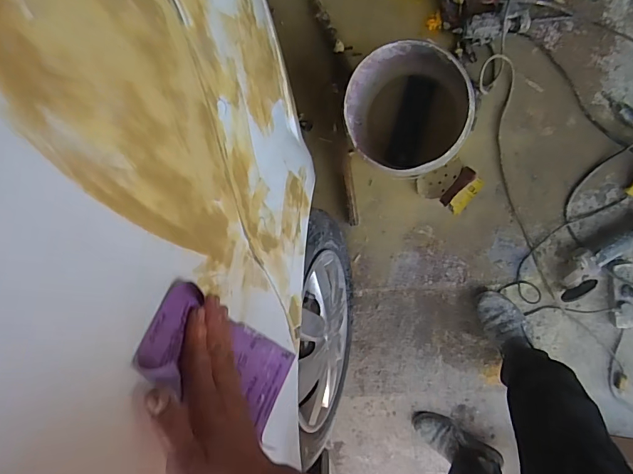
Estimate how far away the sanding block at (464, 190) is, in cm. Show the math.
Endpoints: (476, 172), (448, 209)
Actual size: about 11.6 cm
Size in pixels = sqrt((476 - 448)^2 + (209 - 172)^2) = 46 px
Focal length: about 420 px
Depth = focal length * actual size / size in pixels = 420 * 11.6 / 46 = 105.9 cm
